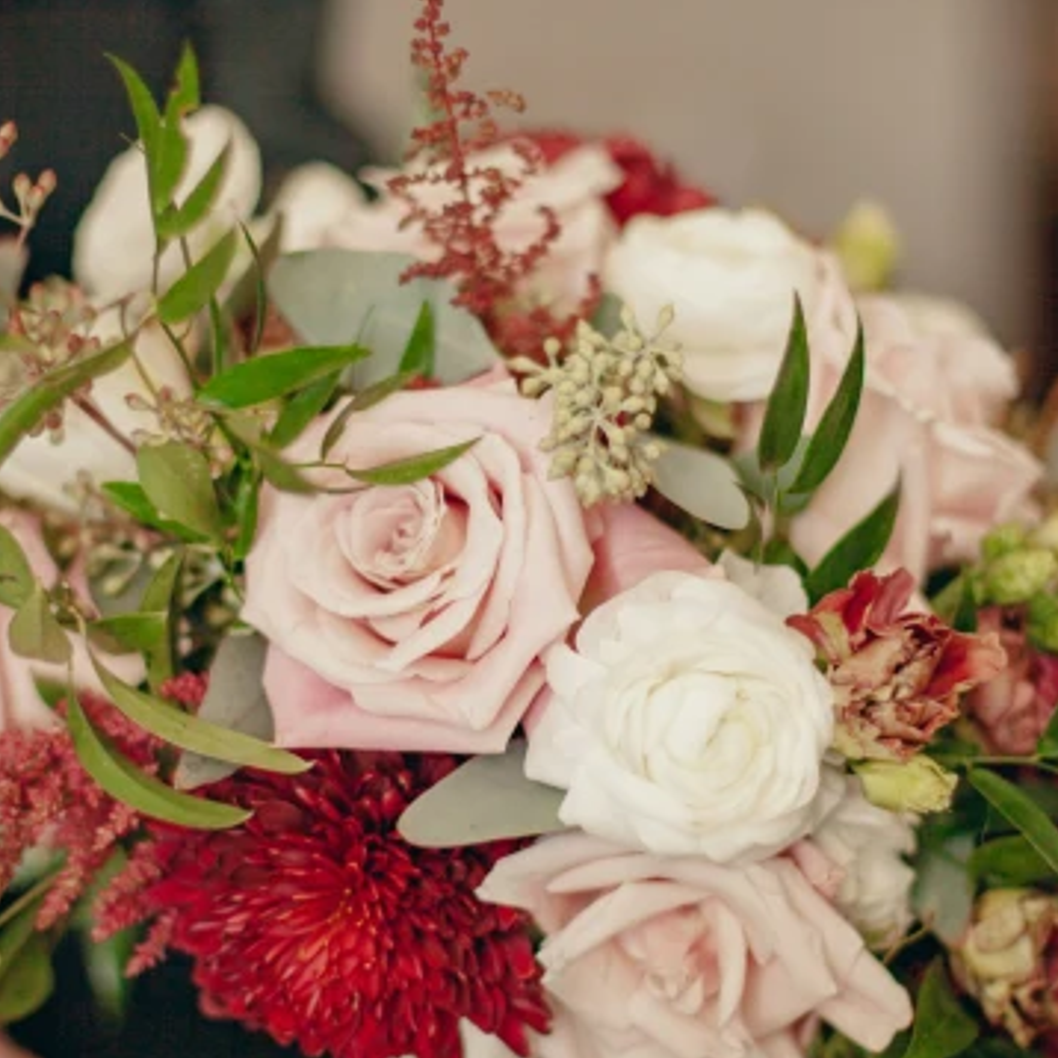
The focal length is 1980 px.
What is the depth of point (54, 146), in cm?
64.3
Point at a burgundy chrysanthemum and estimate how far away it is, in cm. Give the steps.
Location: (335, 920)
Opposite edges: (146, 849), (542, 997)
Apparent size = sqrt((542 - 146)^2 + (997 - 849)^2) = 423 px
Physical size: about 8.8 cm
Distance from the camera = focal length * physical size / apparent size = 1980 * 8.8 / 423 = 41.2 cm
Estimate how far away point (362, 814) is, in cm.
41.2
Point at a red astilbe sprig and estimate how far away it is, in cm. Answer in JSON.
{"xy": [468, 178], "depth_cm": 43.0}
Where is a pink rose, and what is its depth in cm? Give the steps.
Location: (693, 991)
Opposite edges: (480, 893), (879, 1050)
Apparent size = sqrt((879 - 480)^2 + (1050 - 893)^2) = 429 px
Physical size: about 8.9 cm
Distance from the camera = focal length * physical size / apparent size = 1980 * 8.9 / 429 = 41.1 cm
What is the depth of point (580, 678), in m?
0.386
